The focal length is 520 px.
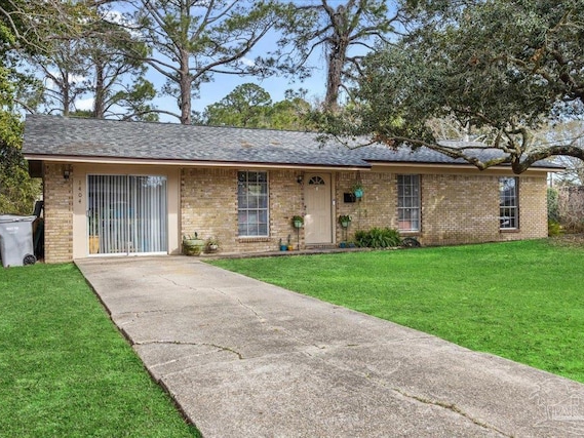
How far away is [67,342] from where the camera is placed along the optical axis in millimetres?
4695

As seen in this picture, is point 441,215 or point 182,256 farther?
point 441,215

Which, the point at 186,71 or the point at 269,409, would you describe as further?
the point at 186,71

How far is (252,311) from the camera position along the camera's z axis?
19.2ft

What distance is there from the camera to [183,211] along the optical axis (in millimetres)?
13272

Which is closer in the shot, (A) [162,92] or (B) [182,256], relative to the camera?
(B) [182,256]

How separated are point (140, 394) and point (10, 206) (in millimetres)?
20333

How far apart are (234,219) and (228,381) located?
414 inches

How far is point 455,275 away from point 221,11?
18.9 meters

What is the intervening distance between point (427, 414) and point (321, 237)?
481 inches

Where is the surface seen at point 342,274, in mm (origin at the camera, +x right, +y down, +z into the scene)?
(927, 1021, 9481)

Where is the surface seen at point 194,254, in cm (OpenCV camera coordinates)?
(-246, 91, 1305)

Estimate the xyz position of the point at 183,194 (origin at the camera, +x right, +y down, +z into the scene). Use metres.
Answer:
(-2.80, -0.63, 13.29)

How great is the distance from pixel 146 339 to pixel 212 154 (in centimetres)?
927

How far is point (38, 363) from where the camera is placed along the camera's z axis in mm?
4069

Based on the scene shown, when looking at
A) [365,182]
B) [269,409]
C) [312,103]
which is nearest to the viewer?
[269,409]

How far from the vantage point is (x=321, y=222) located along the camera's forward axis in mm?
15084

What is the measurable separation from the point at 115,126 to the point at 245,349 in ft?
41.0

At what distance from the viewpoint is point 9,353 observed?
14.4ft

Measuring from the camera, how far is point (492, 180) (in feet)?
55.8

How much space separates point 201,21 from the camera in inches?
914

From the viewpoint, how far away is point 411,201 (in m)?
16.1

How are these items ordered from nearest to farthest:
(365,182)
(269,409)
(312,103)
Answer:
(269,409) < (365,182) < (312,103)
